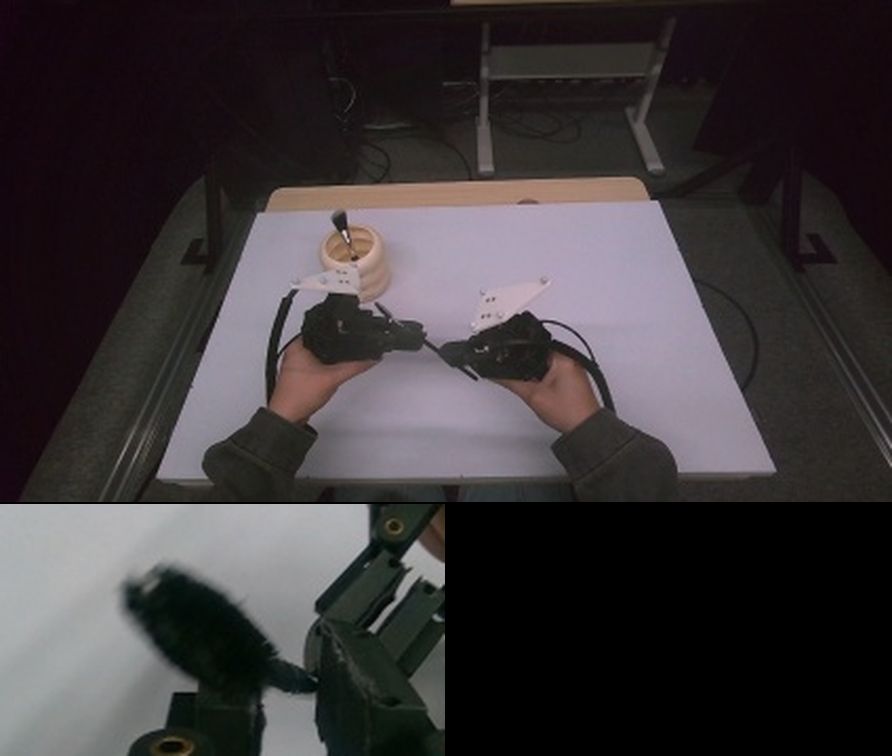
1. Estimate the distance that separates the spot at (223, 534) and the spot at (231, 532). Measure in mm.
7 millimeters
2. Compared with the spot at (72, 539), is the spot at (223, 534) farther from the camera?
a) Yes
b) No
a) Yes
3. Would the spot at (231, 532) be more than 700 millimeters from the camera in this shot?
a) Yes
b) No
b) No
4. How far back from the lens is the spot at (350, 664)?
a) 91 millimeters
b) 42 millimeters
a) 91 millimeters
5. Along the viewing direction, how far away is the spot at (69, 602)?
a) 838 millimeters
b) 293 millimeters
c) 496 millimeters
b) 293 millimeters
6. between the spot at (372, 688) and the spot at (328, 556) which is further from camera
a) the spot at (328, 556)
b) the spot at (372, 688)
a) the spot at (328, 556)
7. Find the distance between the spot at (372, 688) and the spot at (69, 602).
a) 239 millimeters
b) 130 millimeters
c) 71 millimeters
a) 239 millimeters
